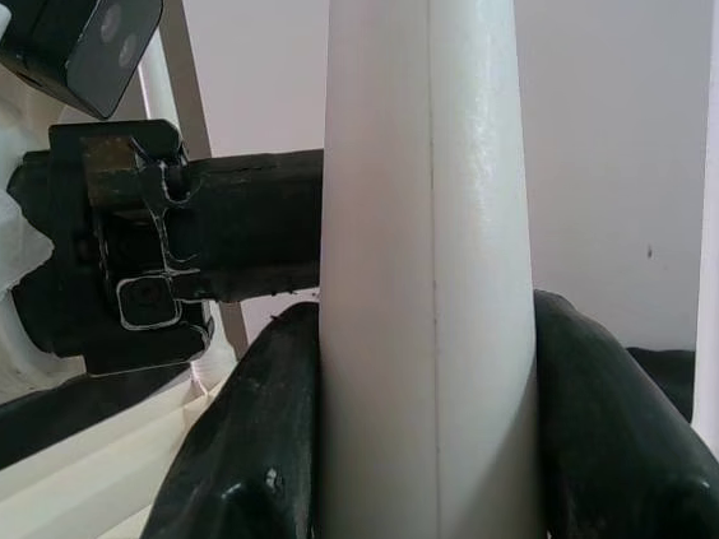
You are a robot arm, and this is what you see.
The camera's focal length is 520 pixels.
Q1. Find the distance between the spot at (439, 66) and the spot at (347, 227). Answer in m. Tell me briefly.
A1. Around 0.026 metres.

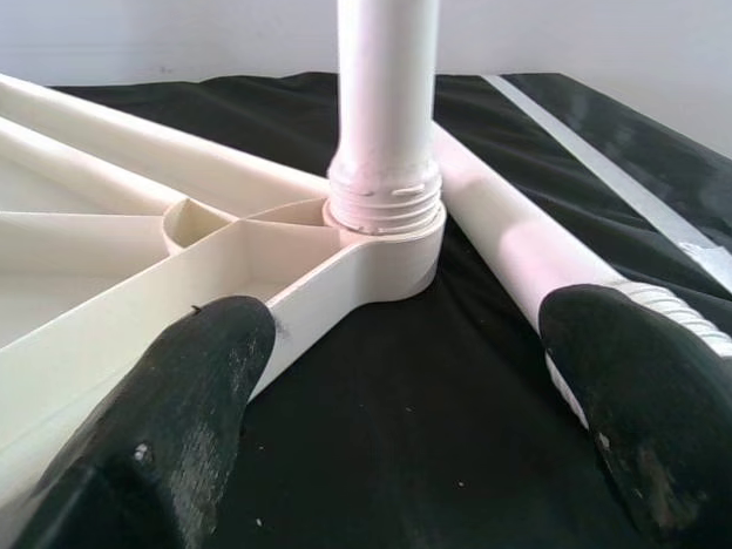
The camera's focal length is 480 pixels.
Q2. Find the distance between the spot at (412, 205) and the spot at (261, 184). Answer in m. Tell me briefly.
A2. Around 0.097 metres.

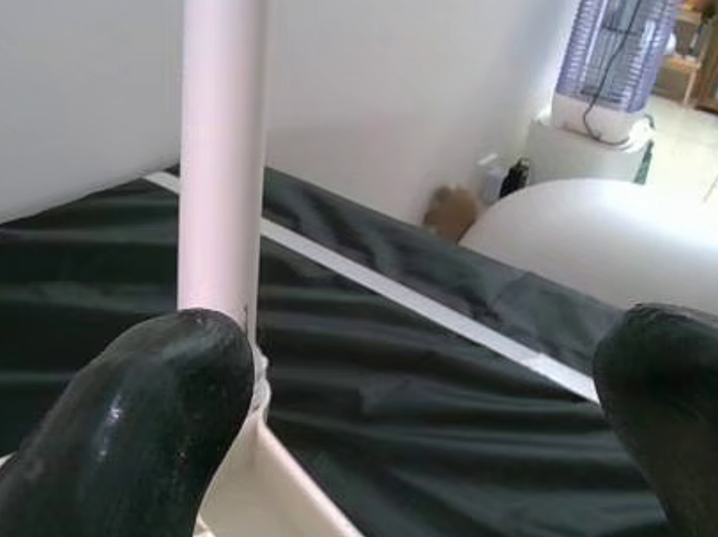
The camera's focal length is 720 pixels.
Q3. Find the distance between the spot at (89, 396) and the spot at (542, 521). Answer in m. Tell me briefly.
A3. Around 0.353 metres.

